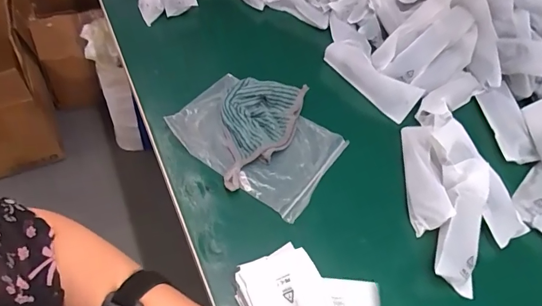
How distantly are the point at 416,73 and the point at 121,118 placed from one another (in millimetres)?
1009

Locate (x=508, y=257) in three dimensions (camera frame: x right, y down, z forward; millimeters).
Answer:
(268, 117, 471)

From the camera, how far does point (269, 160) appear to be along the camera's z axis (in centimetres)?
51.4

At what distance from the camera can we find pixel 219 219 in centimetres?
46.3

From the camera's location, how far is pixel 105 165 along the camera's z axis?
5.062ft

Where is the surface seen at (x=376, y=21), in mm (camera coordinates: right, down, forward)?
(175, -219, 673)

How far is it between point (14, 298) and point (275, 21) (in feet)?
1.938

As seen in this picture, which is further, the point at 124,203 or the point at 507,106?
the point at 124,203

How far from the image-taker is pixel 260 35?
0.731 metres

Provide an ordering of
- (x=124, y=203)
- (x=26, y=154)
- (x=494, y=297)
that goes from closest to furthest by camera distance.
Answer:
(x=494, y=297) < (x=26, y=154) < (x=124, y=203)

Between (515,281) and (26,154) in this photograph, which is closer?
(515,281)

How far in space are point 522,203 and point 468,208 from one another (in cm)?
9.4

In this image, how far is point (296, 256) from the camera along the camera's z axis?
1.364ft

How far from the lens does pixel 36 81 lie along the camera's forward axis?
123.9 cm

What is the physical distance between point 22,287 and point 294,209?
0.284 meters

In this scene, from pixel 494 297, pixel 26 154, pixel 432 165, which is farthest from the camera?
pixel 26 154

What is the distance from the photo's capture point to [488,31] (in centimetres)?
61.1

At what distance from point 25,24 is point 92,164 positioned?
0.548 meters

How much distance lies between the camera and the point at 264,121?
54.8 centimetres

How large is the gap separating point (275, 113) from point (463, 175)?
0.246 meters

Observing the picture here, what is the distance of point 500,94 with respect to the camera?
1.948ft

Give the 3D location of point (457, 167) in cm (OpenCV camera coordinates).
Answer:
(22.0, 1.6, 48.6)
